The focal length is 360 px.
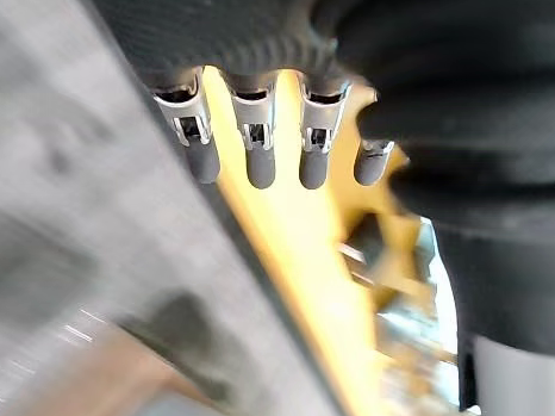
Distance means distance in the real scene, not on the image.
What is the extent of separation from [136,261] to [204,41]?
22.83 inches

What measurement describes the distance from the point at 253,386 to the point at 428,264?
19.88 inches

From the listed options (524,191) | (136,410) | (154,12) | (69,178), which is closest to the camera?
(524,191)

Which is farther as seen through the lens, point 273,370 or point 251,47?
point 273,370

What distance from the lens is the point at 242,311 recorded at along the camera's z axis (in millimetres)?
775

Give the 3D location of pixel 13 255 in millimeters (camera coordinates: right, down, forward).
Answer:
(-347, 64, 493)

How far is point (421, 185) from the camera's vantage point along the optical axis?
0.208ft

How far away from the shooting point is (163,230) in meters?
0.632

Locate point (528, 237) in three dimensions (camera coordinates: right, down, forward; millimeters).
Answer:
(37, 4, 51)

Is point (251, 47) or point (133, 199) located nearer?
point (251, 47)

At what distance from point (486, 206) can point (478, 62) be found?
0.066 ft

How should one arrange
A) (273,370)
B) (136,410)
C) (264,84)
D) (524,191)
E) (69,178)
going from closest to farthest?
(524,191) → (264,84) → (136,410) → (69,178) → (273,370)

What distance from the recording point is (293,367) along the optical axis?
915mm

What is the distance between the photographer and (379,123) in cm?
6.6

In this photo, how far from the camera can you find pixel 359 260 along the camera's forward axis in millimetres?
614

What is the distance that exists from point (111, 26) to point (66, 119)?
51.4 cm

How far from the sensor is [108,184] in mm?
566

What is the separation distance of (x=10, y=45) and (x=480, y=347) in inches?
23.51

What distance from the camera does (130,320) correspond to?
0.607m

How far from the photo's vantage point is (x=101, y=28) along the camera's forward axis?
1.791ft

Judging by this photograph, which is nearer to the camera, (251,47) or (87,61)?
(251,47)

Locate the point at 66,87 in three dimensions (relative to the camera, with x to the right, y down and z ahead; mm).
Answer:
(-285, -161, 522)

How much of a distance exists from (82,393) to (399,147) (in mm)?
542
